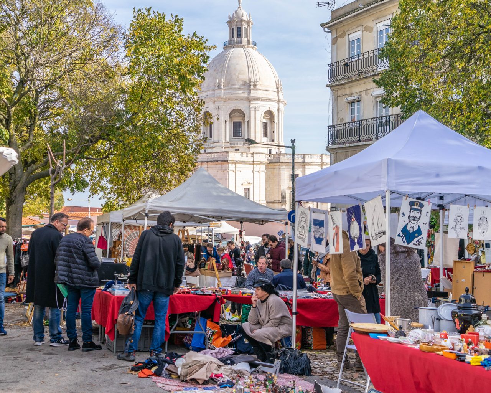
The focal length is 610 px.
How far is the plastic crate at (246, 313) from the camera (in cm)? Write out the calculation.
Edge pixels: (246, 304), (243, 323)
Actual size ≈ 31.4 cm
Size in the image = √((246 − 243)² + (323 − 304)²) = 19 px
Depth = focal length × actual size / size in the image = 610 × 31.4 / 19 = 1008.1 cm
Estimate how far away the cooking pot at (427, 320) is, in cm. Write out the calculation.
Edge pixels: (435, 307), (435, 331)
Actual size ≈ 22.4 cm
Size in the image = 331 − 307 = 24 px
Depth = focal length × actual size / size in the image = 610 × 22.4 / 24 = 569.3 cm
